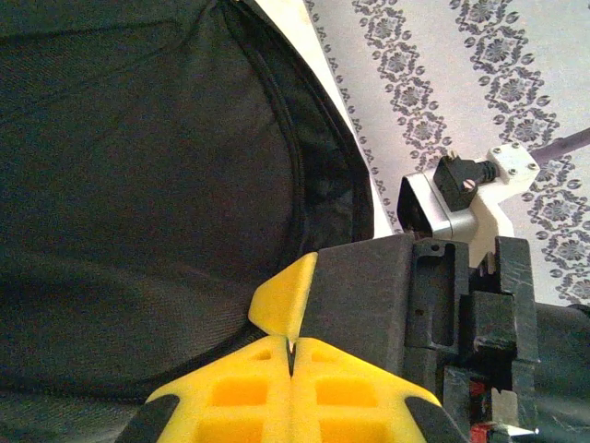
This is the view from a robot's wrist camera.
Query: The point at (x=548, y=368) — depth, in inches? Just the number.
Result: 4.7
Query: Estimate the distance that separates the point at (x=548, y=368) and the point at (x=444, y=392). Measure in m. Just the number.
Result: 0.037
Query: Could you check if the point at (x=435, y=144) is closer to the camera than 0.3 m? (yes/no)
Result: No
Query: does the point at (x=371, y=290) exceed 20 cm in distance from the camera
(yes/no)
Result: No
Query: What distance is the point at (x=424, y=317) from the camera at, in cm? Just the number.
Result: 12.5
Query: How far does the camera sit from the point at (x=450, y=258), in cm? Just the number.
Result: 13.5
